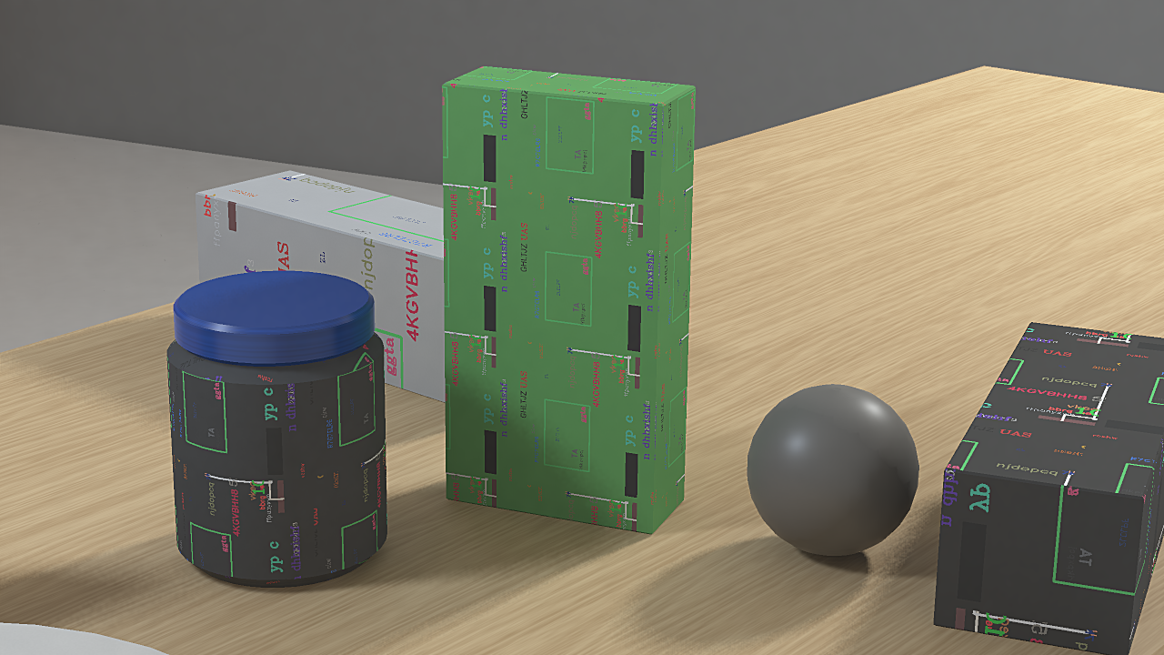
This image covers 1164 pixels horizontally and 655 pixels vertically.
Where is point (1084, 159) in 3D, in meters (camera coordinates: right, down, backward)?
(0.346, -0.116, -1.458)

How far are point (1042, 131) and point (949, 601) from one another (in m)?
0.83

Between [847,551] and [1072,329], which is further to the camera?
[1072,329]

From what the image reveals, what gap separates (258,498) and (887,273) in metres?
0.52

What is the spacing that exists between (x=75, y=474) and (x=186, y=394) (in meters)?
0.14

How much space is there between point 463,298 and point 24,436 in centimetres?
23.0

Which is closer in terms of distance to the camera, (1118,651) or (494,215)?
(1118,651)

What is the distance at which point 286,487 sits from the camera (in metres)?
0.78

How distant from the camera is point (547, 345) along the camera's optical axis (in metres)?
0.84

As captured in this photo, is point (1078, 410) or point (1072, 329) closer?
point (1078, 410)

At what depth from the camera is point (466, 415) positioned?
33.93 inches

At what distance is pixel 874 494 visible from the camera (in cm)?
79.5

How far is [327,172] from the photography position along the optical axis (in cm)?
480.2

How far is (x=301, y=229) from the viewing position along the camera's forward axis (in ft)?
3.36

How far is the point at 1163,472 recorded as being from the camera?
803 mm

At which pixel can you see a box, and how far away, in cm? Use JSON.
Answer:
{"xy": [566, 294], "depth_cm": 82.9}

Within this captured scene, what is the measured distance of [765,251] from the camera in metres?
1.23

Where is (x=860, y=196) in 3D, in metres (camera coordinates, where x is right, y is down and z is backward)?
(0.179, -0.084, -1.357)
